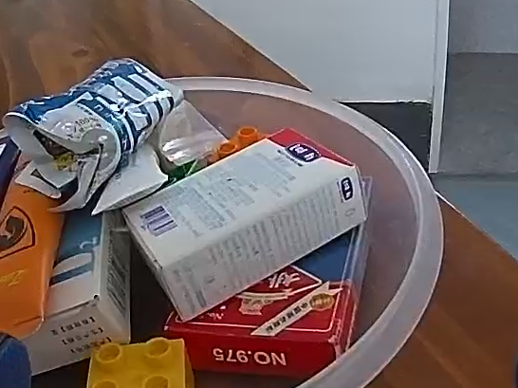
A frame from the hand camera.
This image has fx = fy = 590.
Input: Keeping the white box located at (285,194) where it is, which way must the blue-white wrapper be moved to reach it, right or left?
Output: Right
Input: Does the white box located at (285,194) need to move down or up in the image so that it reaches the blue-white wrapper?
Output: Up
